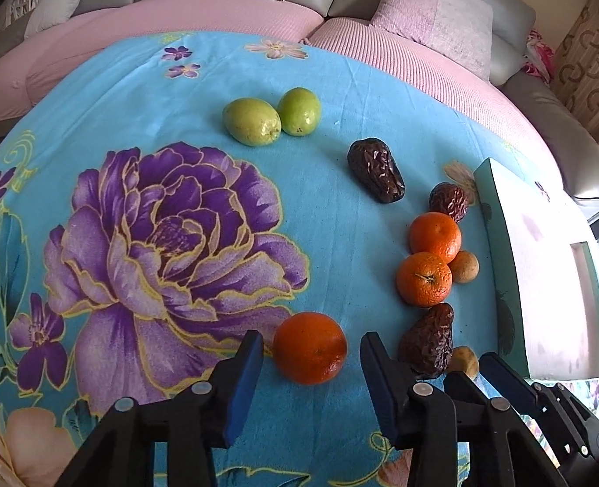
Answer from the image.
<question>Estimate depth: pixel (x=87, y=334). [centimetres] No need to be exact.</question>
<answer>11 centimetres</answer>
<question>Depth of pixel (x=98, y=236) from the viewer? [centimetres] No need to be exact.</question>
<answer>13 centimetres</answer>
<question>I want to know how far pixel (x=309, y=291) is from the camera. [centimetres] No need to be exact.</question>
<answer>15 centimetres</answer>
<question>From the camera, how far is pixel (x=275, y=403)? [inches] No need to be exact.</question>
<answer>5 inches</answer>
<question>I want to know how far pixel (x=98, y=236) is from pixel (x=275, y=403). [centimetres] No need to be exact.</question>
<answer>14 centimetres</answer>
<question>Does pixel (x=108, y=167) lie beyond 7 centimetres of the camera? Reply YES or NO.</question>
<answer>YES</answer>
